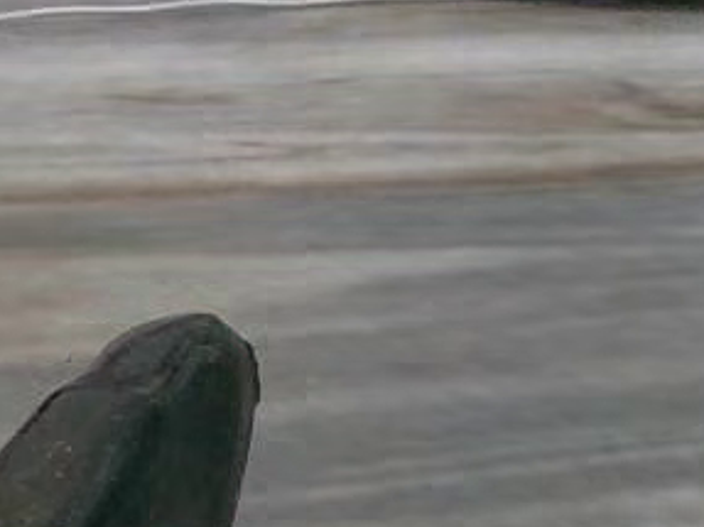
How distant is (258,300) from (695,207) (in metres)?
0.14

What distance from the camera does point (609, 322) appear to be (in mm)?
242

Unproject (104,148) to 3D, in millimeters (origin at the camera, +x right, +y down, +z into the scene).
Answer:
(-80, -37, 335)

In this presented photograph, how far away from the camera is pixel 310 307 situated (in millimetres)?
252

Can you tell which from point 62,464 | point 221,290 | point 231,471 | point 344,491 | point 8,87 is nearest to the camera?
point 62,464

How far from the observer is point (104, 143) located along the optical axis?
337 millimetres

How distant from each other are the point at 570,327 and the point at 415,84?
0.16 m

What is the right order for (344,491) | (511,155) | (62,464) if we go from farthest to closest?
(511,155), (344,491), (62,464)

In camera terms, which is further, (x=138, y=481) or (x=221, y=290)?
(x=221, y=290)

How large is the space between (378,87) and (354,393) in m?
0.18

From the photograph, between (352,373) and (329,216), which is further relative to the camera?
(329,216)

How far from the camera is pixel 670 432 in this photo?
0.676 feet

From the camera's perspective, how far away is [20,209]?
30.0 cm

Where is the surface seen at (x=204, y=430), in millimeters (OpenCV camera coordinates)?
(-13, 14, 87)

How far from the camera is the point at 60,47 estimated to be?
0.42m

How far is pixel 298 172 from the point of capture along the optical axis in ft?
1.04

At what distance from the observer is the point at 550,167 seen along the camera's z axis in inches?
12.50

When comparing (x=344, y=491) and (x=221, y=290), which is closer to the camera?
(x=344, y=491)

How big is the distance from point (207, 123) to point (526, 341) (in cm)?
16.0

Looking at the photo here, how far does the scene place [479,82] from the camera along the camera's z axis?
38.0 cm

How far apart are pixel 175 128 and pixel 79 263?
89 millimetres

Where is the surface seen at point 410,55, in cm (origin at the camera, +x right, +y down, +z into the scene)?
(2.5, -8.4, 40.6)

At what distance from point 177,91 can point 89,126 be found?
1.54 inches
